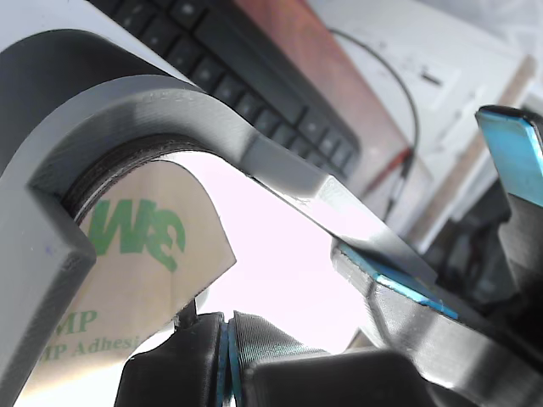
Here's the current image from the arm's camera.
What's the z-distance of the surface at (118, 154) from the camera? Round it.
Answer: About 0.10 meters.
What's the z-distance of the surface at (252, 190) from the camera? Round it.
Answer: About 0.13 meters.
What's the z-distance of the surface at (148, 262) from the camera? Round it.
Answer: About 0.12 meters.
